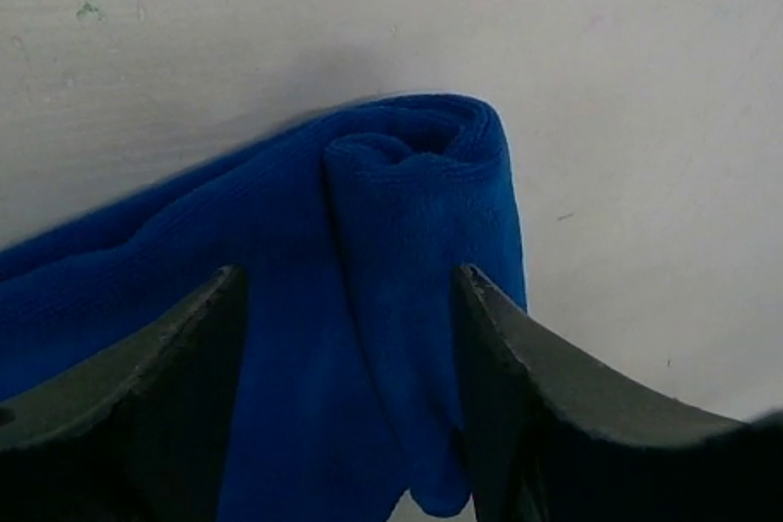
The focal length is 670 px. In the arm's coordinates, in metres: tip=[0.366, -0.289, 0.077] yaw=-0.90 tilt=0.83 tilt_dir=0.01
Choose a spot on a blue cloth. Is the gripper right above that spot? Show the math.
Blue cloth: at (347, 215)
Spot straight below the gripper: (251, 213)
Error right in the picture ≈ 0.024 m
Error up in the picture ≈ -0.001 m
Picture right, in the arm's axes = (cos(yaw), sin(yaw)) = (cos(-0.90), sin(-0.90)) = (0.622, -0.783)
Picture up, in the arm's axes = (-sin(yaw), cos(yaw)) = (0.783, 0.622)
Move = error right × picture right + error up × picture up = 0.024 × (0.622, -0.783) + (-0.001) × (0.783, 0.622) = (0.014, -0.019) m
Goal = tip + move = (0.366, -0.289) + (0.014, -0.019) = (0.380, -0.308) m
Length of the move = √(0.014² + (-0.019)²) = 0.024 m
Lined up (within 0.02 m)? 0.024 ≥ 0.02, so no
